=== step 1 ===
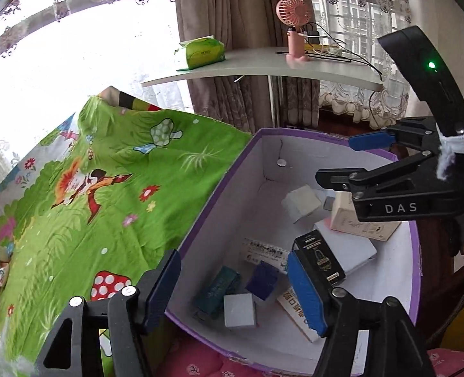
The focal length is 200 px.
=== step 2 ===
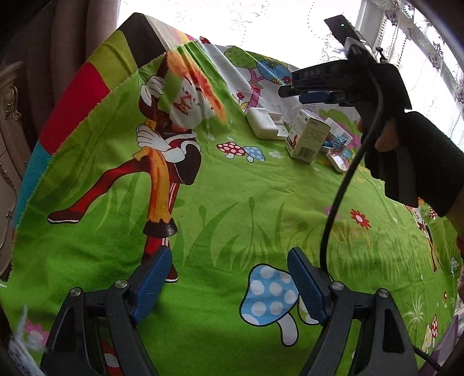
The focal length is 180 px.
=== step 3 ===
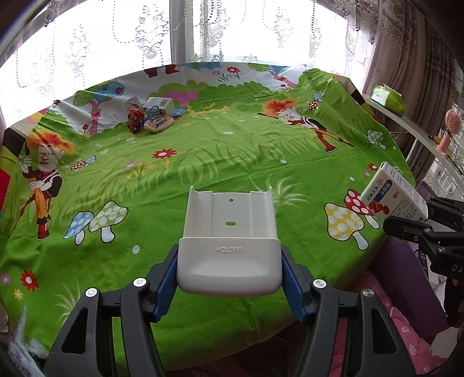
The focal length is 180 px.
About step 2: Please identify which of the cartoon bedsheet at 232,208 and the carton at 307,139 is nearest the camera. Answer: the cartoon bedsheet
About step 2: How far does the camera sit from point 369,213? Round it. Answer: 21 centimetres
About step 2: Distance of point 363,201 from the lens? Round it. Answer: 23 centimetres
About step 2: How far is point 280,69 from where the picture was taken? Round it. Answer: 33 centimetres
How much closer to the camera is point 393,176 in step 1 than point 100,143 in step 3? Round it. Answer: 23 centimetres
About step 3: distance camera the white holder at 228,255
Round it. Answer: 10 centimetres
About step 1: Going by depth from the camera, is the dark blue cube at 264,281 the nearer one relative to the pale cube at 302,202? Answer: yes
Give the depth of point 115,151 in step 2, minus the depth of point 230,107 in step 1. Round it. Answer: -94 centimetres
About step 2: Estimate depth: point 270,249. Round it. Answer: 14 centimetres
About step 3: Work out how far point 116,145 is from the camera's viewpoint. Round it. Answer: 31 centimetres
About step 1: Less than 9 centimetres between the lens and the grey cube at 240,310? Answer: no
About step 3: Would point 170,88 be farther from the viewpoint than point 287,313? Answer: yes
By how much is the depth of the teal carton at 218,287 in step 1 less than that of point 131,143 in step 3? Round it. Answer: 8 centimetres
